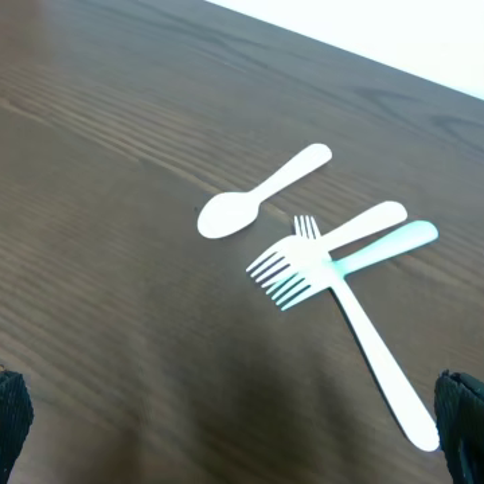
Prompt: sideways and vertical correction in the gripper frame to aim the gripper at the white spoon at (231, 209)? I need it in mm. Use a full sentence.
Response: It's 3 millimeters right and 44 millimeters down in the gripper's frame.

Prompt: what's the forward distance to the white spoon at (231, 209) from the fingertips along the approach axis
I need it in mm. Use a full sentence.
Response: The fingertips would draw level with the white spoon at (231, 209) after a forward move of 221 millimeters.

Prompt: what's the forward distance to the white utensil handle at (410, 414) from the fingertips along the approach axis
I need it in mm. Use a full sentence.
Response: The fingertips would draw level with the white utensil handle at (410, 414) after a forward move of 101 millimeters.

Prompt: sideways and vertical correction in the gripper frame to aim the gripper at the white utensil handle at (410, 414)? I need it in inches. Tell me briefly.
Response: Move 4.0 inches right and 4.6 inches down.

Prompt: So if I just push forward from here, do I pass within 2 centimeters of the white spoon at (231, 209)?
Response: No.

